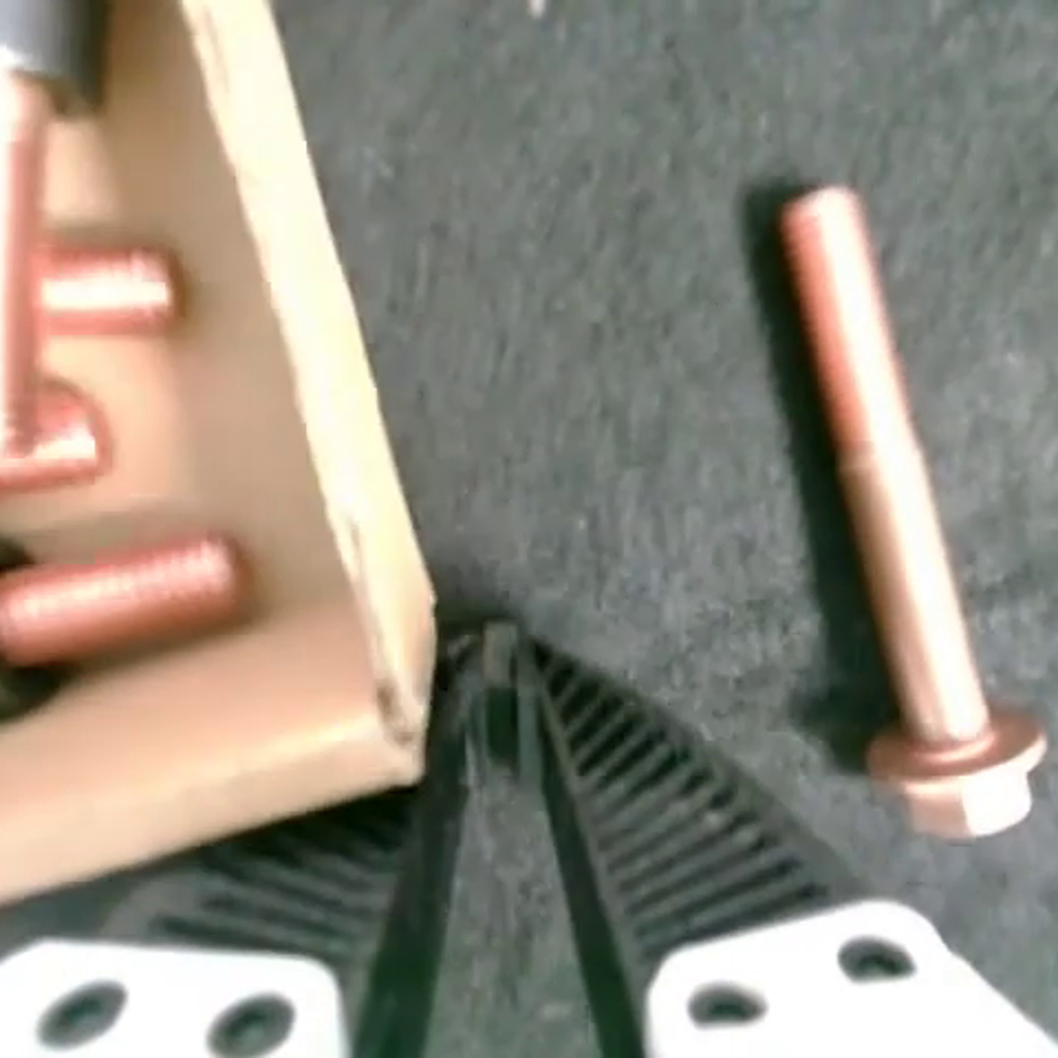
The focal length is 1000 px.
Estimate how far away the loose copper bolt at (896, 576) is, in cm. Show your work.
Actual span: about 8.4 cm
Edge pixels: (783, 249), (986, 834)
Span in pixels = sqrt((986 - 783)^2 + (834 - 249)^2) = 619 px
Depth = focal length * actual span / span in pixels = 1000 * 8.4 / 619 = 13.6 cm
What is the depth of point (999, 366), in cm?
13.7
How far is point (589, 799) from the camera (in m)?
0.096
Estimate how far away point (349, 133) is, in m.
0.126
